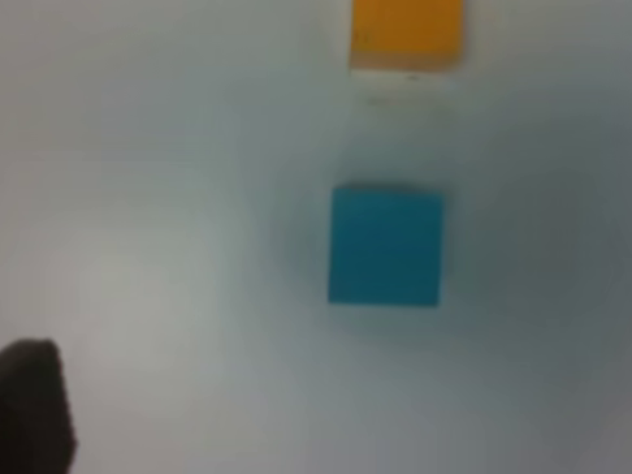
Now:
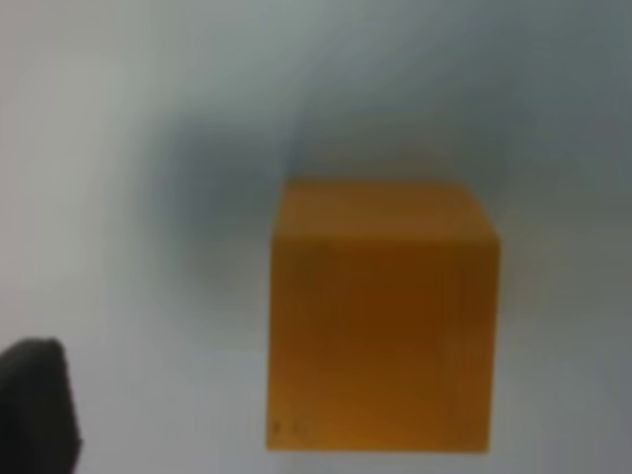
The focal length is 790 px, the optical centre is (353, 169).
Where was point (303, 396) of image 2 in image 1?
[366, 23]
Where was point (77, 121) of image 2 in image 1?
out of view
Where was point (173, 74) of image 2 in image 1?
out of view
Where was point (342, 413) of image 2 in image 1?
[384, 33]
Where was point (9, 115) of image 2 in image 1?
out of view
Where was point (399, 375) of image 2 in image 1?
[411, 15]
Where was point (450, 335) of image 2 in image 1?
out of view
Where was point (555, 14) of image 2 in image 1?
out of view
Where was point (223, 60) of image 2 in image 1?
out of view
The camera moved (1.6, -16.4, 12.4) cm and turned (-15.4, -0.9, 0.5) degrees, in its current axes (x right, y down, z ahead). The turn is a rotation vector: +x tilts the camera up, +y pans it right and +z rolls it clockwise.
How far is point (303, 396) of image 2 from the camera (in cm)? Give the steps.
Match in image 1: (366, 23)
Lens distortion: small
With the camera's turn undone = (366, 23) rotated by (15.4, 0.9, -0.5) degrees = (378, -214)
Parallax in y = -214 - 396 = -610 px
Pixels from centre = -214 - 169 = -383 px
Depth = (focal length * move down - pixels from centre * move ahead) / parallax = (790 * (-16.4) - (-383) * 12.4) / (-610) = (-12956 - (-4749.2)) / (-610) = -8206.8 / (-610) = 13.5 cm
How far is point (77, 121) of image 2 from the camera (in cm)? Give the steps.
Match in image 1: out of view, so can't triangulate
Estimated depth: about 16.4 cm
